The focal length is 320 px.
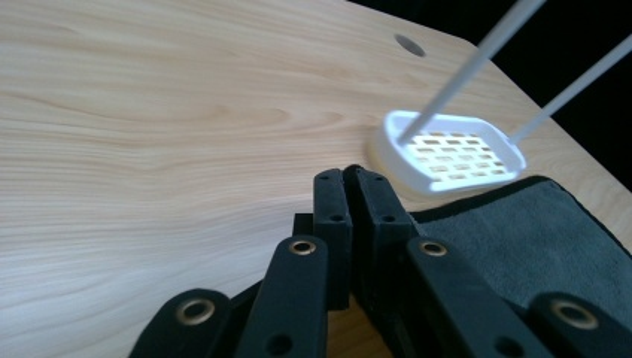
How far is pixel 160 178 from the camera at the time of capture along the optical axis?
15.1cm

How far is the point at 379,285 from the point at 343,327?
7.5 centimetres

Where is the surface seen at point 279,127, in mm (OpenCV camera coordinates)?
(-24, -34, 211)

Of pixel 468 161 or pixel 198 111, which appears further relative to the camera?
pixel 468 161

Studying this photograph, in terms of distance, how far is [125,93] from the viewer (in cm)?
17.5

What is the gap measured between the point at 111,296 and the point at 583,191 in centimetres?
46.9

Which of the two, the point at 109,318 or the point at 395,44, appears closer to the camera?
the point at 109,318

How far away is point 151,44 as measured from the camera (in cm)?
20.9

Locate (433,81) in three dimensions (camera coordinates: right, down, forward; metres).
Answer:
(0.141, -0.119, 0.391)

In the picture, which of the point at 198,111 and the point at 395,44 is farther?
the point at 395,44

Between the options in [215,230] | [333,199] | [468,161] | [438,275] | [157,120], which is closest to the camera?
[438,275]

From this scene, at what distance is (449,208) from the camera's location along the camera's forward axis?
0.735 feet

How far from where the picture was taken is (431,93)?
365 millimetres

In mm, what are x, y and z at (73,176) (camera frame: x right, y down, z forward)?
(-102, -1, 135)

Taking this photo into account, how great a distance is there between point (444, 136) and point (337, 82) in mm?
104

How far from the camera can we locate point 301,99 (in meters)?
0.24

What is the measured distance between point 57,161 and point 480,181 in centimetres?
26.5

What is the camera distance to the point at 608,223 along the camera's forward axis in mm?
350

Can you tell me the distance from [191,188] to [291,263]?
104 millimetres

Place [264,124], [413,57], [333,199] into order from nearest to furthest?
[333,199] → [264,124] → [413,57]

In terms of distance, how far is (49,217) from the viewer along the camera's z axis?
121mm

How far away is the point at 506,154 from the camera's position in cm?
29.7

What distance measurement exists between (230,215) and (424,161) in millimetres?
149
